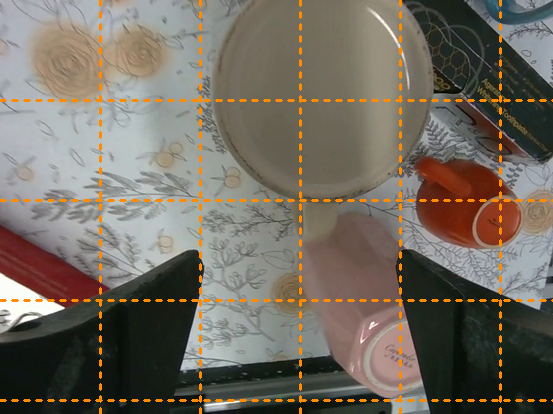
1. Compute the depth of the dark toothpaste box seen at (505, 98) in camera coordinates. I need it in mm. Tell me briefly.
The dark toothpaste box seen at (505, 98) sits about 217mm away.
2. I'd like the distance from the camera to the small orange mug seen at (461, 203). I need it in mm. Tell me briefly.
Estimated at 244mm.
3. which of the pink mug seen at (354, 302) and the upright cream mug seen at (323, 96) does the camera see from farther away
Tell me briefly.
I'd go with the pink mug.
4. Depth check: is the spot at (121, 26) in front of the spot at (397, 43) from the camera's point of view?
no
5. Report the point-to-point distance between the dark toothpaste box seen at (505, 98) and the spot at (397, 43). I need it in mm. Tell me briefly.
143mm
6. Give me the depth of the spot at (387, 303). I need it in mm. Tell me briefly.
It's about 177mm away.
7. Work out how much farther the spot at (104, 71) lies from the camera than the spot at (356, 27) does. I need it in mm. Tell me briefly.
Something like 126mm.
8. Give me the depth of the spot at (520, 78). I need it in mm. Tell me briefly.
Maybe 215mm.
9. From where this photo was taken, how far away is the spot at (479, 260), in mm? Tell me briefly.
About 309mm from the camera.
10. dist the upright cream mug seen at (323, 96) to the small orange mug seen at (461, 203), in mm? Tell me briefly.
My estimate is 169mm.
